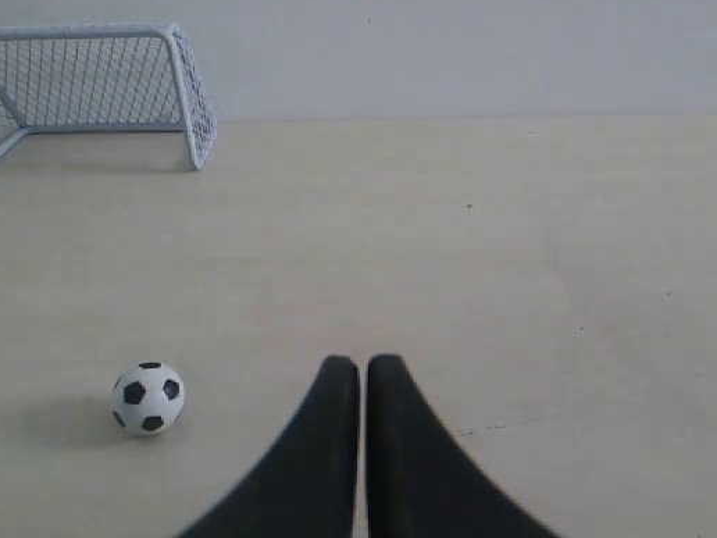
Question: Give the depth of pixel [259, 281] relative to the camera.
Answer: Around 467 mm.

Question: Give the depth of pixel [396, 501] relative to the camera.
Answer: Around 76 mm.

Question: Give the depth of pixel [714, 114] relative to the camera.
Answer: Around 658 mm.

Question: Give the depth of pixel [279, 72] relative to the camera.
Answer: Around 652 mm.

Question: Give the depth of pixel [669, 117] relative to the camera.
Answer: Around 660 mm.

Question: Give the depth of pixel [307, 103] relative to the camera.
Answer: Around 672 mm.

